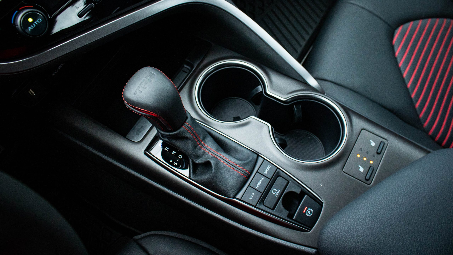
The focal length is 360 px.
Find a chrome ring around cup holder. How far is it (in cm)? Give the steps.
Location: (275, 97)
Edges: (201, 74), (345, 136)
Size in pixels = √((345 - 201)² + (136 - 74)²) = 157 px
Actual size ≈ 18.2 cm
Distance from the camera = focal length × actual size / size in pixels = 360 × 18.2 / 157 = 41.7 cm
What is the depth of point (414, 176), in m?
0.323
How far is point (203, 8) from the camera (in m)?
0.388
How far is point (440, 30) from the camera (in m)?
0.531
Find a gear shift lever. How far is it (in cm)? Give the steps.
Location: (188, 134)
Edges: (131, 77), (242, 185)
Size in pixels = √((242 - 131)² + (185 - 77)²) = 155 px
Actual size ≈ 14.8 cm
Distance from the camera = focal length × actual size / size in pixels = 360 × 14.8 / 155 = 34.4 cm
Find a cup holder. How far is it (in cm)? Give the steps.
Location: (286, 120)
Edges: (200, 78), (342, 142)
Size in pixels = √((342 - 200)² + (142 - 78)²) = 156 px
Actual size ≈ 19.2 cm
Distance from the camera = focal length × actual size / size in pixels = 360 × 19.2 / 156 = 44.3 cm
